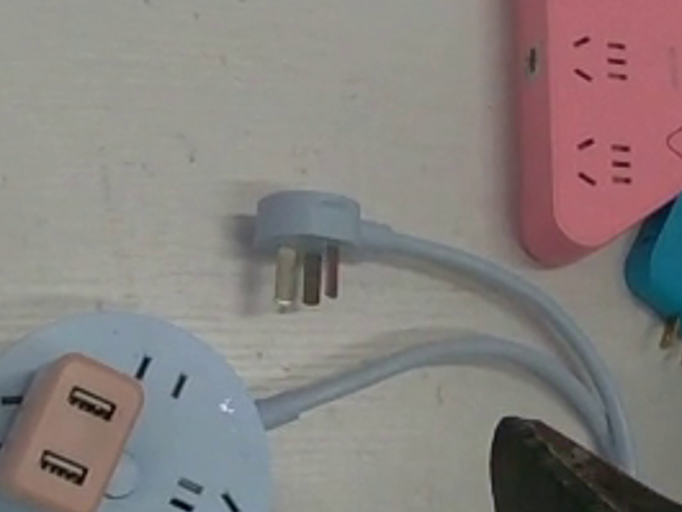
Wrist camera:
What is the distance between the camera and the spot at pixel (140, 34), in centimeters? 36.4 centimeters from the camera.
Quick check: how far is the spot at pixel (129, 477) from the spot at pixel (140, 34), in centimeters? Approximately 16.1 centimeters.
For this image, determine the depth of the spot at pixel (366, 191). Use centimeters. 38.9 centimeters, roughly.
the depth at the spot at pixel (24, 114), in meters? The depth is 0.339 meters.
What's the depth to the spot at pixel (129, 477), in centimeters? I'd say 29.7 centimeters.
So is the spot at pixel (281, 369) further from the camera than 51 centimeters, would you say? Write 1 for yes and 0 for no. 0
